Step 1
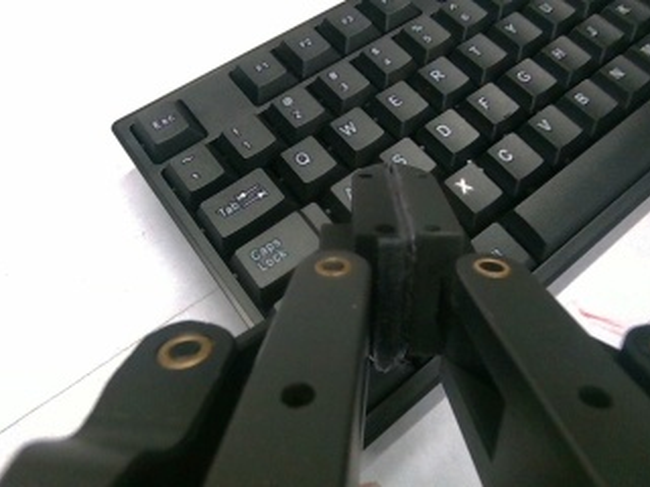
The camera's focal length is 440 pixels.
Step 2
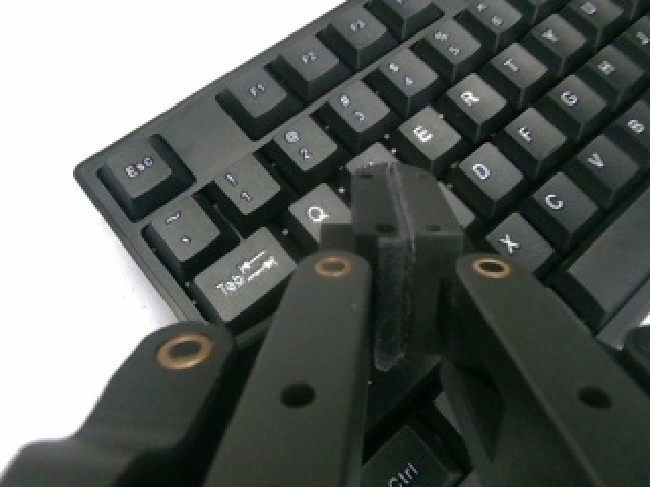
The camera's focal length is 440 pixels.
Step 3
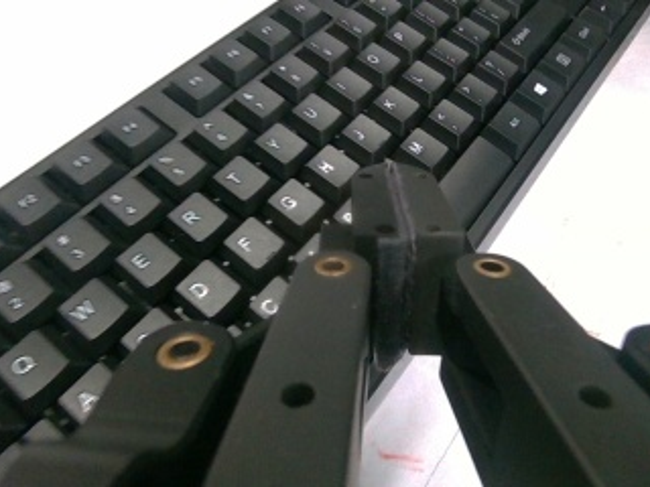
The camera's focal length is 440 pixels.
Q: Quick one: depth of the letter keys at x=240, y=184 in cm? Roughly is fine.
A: ~14 centimetres
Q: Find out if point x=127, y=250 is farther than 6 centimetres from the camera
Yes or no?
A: Yes
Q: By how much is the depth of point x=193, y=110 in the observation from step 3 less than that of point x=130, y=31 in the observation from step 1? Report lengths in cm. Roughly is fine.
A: 3 centimetres
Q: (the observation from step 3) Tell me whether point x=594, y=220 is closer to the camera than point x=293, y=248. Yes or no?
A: No
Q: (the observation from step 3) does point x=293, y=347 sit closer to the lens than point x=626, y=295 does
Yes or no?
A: Yes
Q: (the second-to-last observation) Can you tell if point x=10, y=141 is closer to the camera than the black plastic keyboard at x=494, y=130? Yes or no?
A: No
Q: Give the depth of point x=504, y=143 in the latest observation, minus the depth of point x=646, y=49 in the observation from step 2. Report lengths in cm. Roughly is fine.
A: 3 centimetres
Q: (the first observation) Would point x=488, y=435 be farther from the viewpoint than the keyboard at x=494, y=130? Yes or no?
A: No
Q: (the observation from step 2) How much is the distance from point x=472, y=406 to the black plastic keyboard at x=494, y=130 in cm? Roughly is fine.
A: ~8 centimetres
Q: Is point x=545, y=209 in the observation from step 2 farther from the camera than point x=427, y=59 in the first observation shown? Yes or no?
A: No
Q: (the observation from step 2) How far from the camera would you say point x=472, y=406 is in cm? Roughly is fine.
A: ~7 centimetres
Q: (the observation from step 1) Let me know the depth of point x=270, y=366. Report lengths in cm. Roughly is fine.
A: ~6 centimetres
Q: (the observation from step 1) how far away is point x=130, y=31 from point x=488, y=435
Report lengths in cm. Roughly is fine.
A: ~20 centimetres
